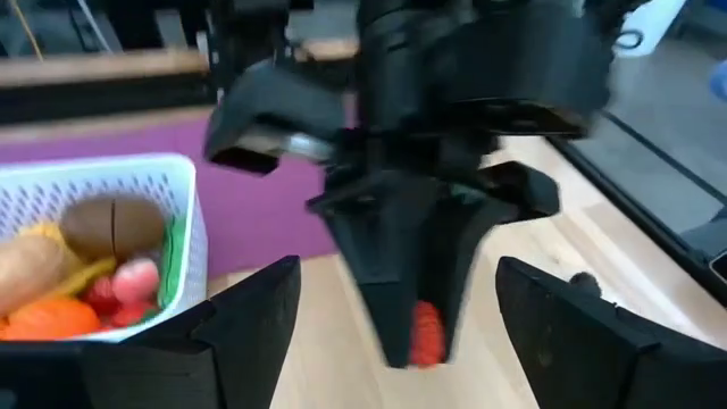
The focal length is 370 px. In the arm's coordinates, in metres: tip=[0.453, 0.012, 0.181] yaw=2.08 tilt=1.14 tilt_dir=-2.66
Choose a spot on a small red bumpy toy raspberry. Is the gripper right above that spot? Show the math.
Small red bumpy toy raspberry: pixel (427, 339)
Where the gripper would land: (387, 341)
Offset right in the picture ≈ 0.017 m
Offset up in the picture ≈ 0.006 m
Picture right, in the arm's axes = (cos(yaw), sin(yaw)) = (cos(2.08), sin(2.08)) = (-0.487, 0.873)
Picture up, in the arm's axes = (-sin(yaw), cos(yaw)) = (-0.873, -0.487)
Move = offset right × picture right + offset up × picture up = 0.017 × (-0.487, 0.873) + 0.006 × (-0.873, -0.487) = (-0.014, 0.012) m
Goal = tip + move = (0.453, 0.012) + (-0.014, 0.012) = (0.439, 0.024) m
Distance to move = √((-0.014)² + 0.012²) = 0.018 m
Lined up (within 0.02 m)? 0.018 < 0.02, so yes
